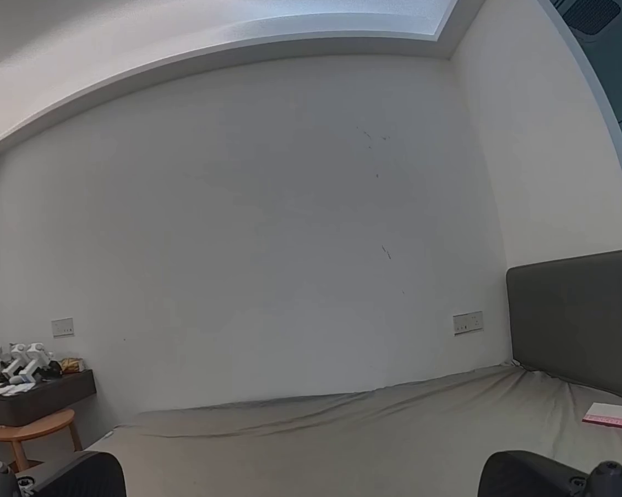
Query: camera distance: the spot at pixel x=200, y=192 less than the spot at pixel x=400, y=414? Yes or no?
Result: no
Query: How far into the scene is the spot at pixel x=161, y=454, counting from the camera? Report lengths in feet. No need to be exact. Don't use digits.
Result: three feet
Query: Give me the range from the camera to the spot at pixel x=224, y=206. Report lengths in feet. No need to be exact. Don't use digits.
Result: five feet
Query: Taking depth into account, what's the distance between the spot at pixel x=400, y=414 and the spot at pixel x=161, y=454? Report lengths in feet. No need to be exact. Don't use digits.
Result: three feet
